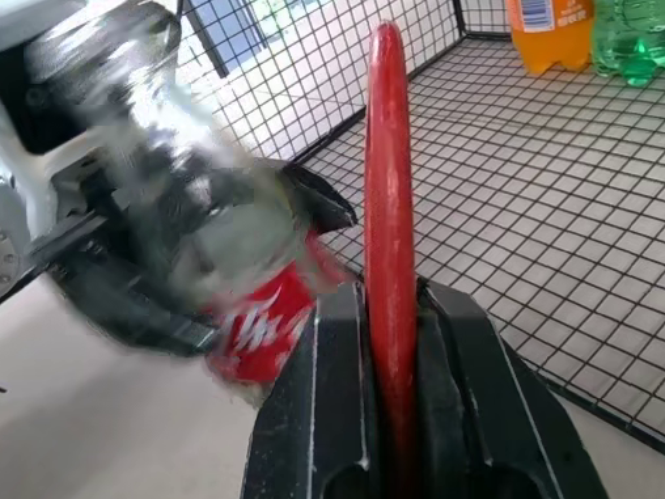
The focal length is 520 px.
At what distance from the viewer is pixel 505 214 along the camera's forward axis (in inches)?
11.10

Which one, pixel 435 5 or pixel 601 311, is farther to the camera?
pixel 435 5

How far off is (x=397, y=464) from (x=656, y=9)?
0.34m

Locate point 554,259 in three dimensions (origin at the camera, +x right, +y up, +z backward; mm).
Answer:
(106, -5, -246)

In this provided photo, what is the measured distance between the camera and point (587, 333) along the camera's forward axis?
0.21m

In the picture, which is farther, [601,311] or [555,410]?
[601,311]

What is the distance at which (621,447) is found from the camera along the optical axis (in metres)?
0.18

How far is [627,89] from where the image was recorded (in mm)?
332

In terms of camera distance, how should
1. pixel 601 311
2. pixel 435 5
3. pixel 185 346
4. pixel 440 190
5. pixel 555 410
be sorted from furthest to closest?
1. pixel 435 5
2. pixel 440 190
3. pixel 601 311
4. pixel 185 346
5. pixel 555 410

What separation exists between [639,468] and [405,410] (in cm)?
14.8

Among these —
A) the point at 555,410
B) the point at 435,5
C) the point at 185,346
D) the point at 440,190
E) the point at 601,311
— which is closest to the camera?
the point at 555,410

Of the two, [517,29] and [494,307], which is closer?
[494,307]

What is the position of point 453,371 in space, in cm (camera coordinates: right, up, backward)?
(1.6, -1.6, -6.6)

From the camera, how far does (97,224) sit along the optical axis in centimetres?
16.8

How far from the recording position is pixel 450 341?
2.77 inches

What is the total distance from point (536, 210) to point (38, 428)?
0.31 metres

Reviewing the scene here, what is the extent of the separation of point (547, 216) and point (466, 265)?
51 millimetres

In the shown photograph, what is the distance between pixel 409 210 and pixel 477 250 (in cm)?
21.0

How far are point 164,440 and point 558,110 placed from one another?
31.3 cm

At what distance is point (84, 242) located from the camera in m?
0.16

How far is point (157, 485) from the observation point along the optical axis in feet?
0.78

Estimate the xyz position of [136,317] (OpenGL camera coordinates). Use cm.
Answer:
(-5.2, -1.8, -13.7)

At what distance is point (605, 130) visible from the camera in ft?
1.01
